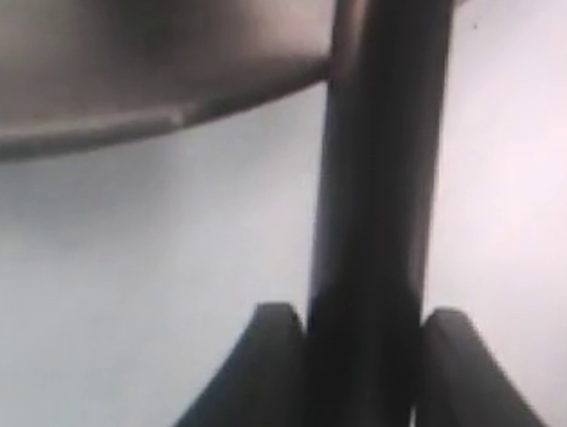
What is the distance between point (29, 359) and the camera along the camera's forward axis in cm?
13.7

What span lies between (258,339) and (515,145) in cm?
13.1

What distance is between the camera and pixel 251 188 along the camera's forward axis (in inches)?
5.99

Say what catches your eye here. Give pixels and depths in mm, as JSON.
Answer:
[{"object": "black knife", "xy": [380, 155], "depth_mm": 104}]

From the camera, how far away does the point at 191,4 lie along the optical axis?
0.114 m

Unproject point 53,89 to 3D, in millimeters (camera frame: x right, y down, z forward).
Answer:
(-26, -14, 102)

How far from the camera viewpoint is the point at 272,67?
124 mm

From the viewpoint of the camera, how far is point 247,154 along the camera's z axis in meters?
0.147

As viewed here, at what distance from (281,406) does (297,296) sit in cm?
8.9

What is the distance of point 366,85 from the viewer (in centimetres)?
10.2

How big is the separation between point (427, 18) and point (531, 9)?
9.9cm

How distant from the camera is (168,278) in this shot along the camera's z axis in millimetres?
149

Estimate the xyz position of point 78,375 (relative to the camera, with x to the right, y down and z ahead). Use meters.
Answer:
(-0.032, 0.026, 0.146)

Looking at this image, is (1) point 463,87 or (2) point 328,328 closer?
(2) point 328,328

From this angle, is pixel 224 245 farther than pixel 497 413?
Yes

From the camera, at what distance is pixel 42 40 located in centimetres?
10.1

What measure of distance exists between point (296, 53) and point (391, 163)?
0.030m

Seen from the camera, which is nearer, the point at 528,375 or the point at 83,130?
the point at 83,130
